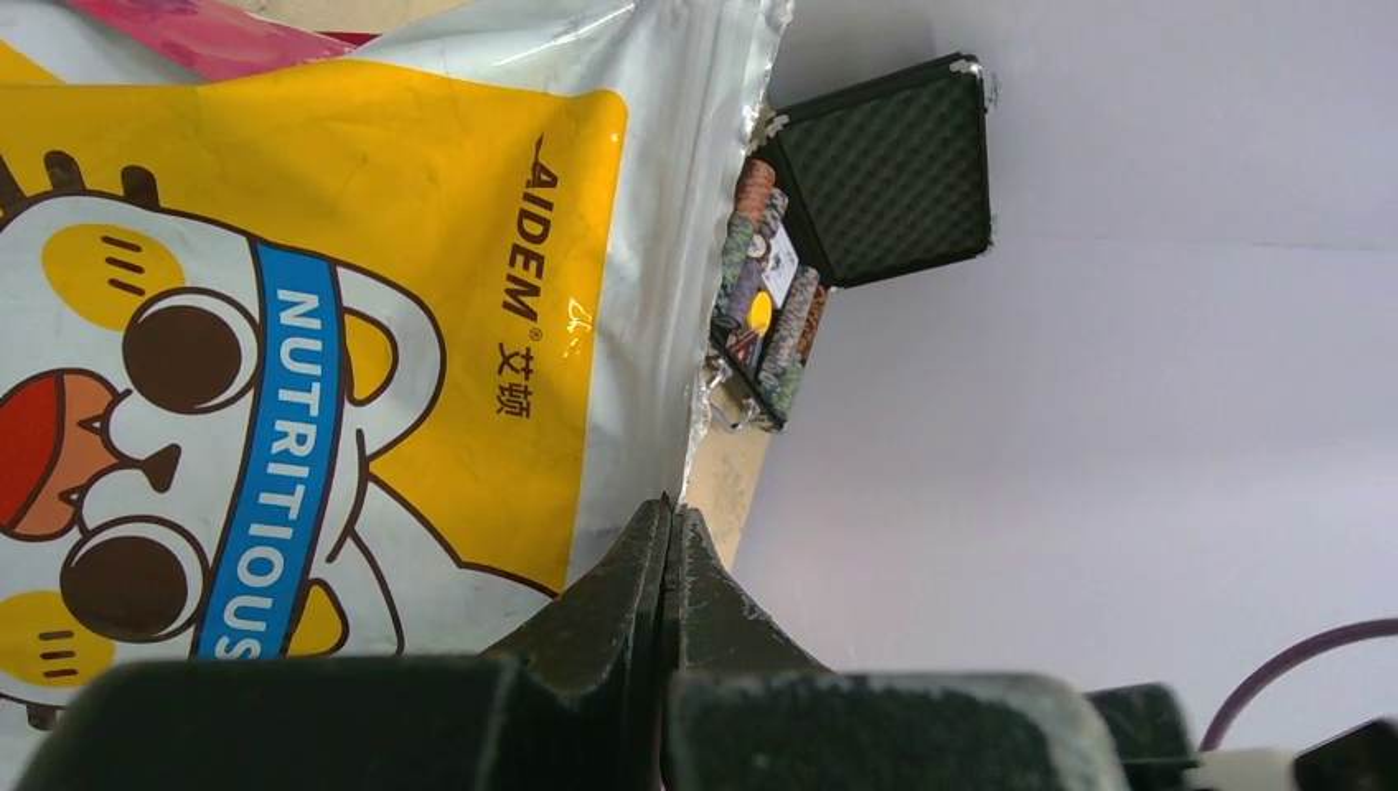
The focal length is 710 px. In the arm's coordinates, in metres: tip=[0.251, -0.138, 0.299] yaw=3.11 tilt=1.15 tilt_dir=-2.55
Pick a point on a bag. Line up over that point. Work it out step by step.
Bag: pixel (361, 259)
Spot straight below the gripper: (566, 491)
Gap right in the image ≈ -0.012 m
Gap up in the image ≈ 0.051 m
Image right, in the arm's axes = (cos(yaw), sin(yaw)) = (cos(3.11), sin(3.11)) = (-1.000, 0.032)
Image up, in the arm's axes = (-sin(yaw), cos(yaw)) = (-0.032, -1.000)
Move = gap right × image right + gap up × image up = -0.012 × (-1.000, 0.032) + 0.051 × (-0.032, -1.000) = (0.010, -0.051) m
New position = tip + move = (0.251, -0.138) + (0.010, -0.051) = (0.261, -0.189) m
Length of the move = √(0.010² + (-0.051)²) = 0.052 m
Lined up before the move (within 0.02 m)? 0.052 ≥ 0.02, so no
